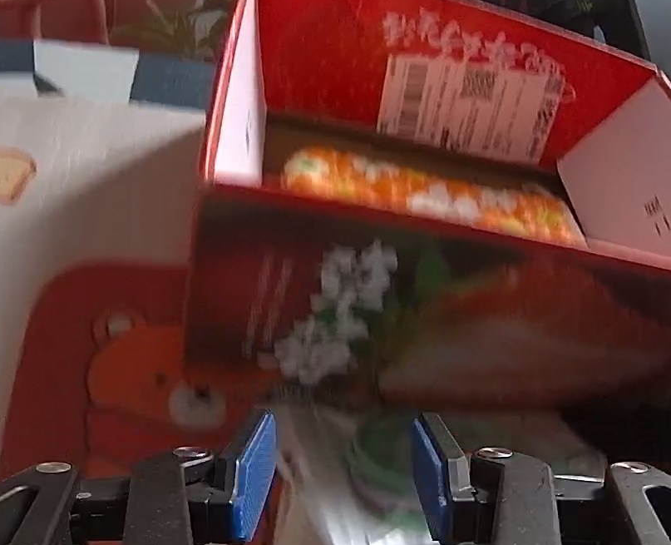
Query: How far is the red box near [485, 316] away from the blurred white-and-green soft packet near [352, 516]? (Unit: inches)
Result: approx. 3.7 inches
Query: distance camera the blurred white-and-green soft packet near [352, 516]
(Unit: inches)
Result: approx. 8.4 inches
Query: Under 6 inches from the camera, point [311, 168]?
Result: nope
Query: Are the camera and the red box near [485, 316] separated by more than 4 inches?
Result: yep
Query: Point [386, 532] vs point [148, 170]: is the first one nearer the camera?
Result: yep
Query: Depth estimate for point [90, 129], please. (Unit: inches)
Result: approx. 15.4 inches
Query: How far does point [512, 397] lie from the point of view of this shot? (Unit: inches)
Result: approx. 11.5 inches
